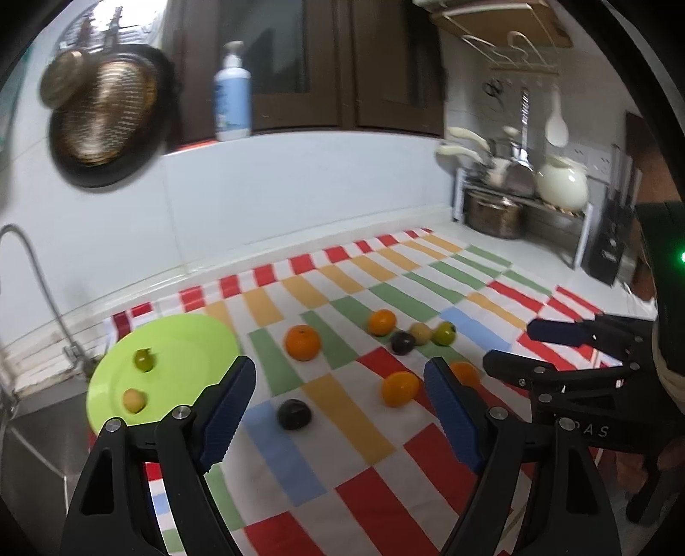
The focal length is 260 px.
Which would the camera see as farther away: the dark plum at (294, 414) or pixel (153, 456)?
I think the dark plum at (294, 414).
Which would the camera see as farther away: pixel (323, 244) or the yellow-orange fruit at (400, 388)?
I think pixel (323, 244).
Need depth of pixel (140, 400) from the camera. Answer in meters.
About 0.203 m from the camera.
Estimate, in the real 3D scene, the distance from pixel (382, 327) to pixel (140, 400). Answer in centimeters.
Estimated: 29.3 cm.
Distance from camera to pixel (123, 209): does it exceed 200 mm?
yes
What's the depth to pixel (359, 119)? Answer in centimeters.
I'd estimate 51.4 cm.
